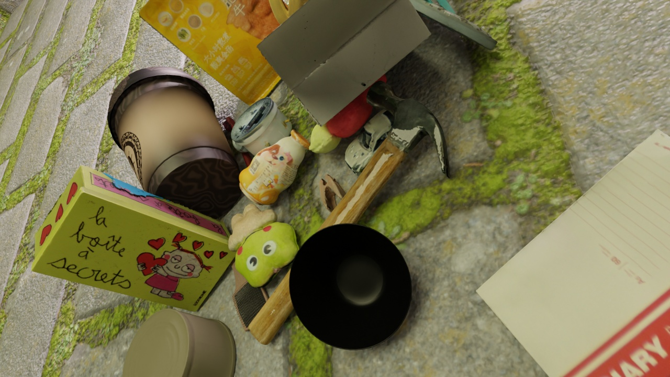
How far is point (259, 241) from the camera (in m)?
0.604
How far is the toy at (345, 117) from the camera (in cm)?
61.2
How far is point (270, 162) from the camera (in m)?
0.626
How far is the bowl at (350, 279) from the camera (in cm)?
49.6
